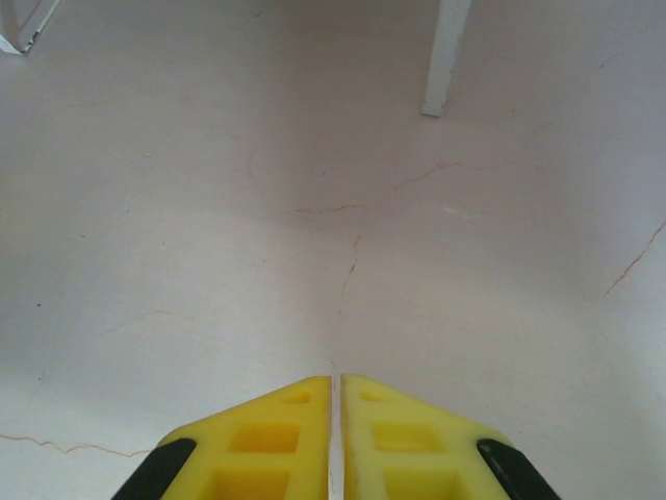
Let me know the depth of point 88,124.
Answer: about 254 millimetres
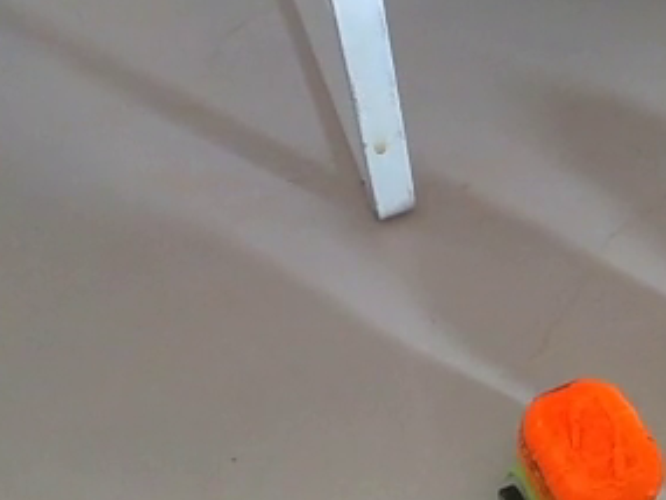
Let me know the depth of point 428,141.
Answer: about 289 millimetres
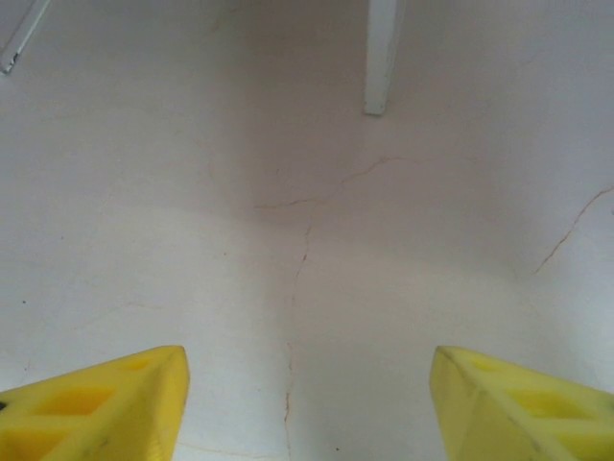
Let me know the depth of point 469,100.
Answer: about 235 millimetres
